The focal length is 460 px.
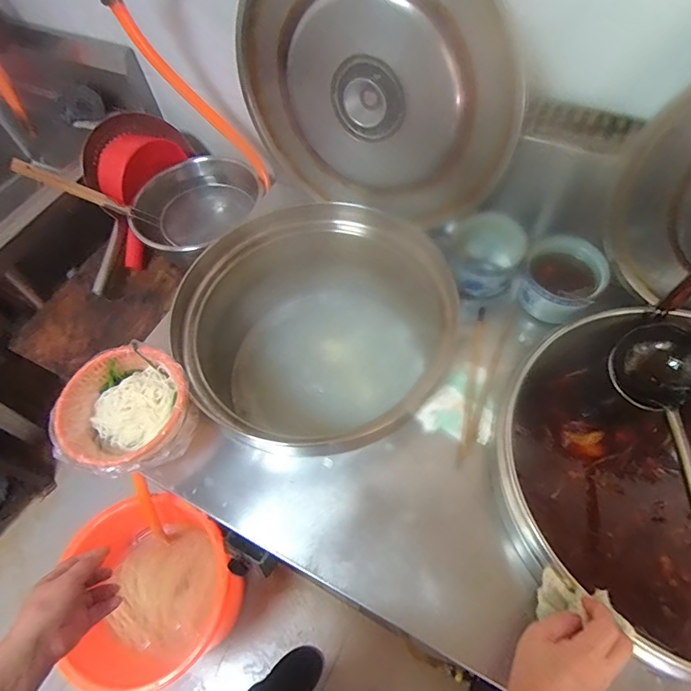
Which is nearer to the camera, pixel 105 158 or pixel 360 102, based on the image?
pixel 360 102

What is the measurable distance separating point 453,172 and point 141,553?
4.022ft

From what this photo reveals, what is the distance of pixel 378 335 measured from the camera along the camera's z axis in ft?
3.25

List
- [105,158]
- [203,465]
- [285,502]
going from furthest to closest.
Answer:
1. [105,158]
2. [203,465]
3. [285,502]

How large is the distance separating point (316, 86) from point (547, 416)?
0.69m

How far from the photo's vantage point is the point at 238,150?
1.33m

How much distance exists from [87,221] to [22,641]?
883mm

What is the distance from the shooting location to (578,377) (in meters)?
0.83

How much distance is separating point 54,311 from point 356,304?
26.67 inches

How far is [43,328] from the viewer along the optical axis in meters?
1.02

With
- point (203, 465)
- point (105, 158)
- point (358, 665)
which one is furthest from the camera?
point (358, 665)

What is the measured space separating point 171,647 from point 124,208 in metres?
1.10

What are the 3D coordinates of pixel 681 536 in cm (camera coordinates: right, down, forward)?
(49.4, 28.1, 68.0)

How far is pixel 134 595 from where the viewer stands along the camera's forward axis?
3.775 ft

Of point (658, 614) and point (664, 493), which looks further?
point (664, 493)

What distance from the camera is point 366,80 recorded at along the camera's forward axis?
2.304 ft

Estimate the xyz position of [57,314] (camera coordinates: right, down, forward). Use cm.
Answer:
(-64.4, -7.0, 103.5)

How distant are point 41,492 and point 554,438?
1.67 meters

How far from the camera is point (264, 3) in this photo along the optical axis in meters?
0.70

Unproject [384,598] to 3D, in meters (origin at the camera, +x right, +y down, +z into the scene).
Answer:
(0.050, 0.319, 0.584)

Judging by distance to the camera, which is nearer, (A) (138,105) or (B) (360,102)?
(B) (360,102)

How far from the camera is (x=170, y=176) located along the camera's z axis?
3.579ft

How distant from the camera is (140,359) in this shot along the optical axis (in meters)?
0.74
